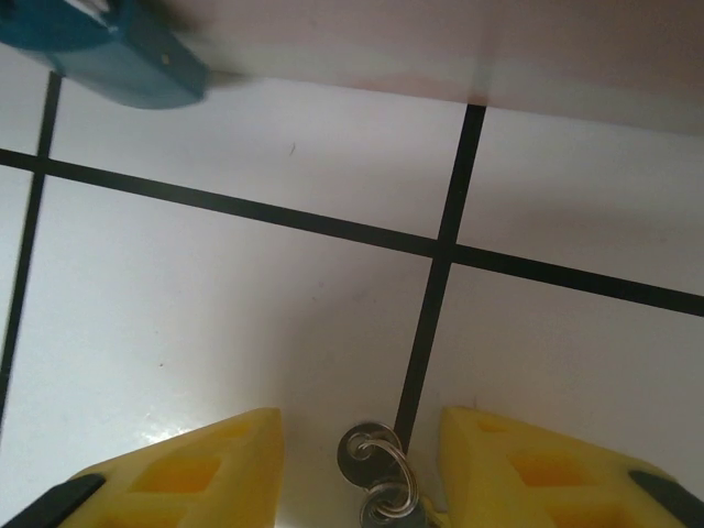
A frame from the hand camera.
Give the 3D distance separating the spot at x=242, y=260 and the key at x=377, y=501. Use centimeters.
6.1 cm

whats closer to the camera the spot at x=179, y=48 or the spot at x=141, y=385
The spot at x=179, y=48

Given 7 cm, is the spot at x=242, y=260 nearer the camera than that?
No

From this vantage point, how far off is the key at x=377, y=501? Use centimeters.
9.4 cm

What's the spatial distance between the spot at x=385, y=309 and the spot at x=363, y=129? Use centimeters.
3.9 cm

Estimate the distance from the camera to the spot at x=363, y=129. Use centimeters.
9.3 cm

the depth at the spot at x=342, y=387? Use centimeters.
9.5 cm

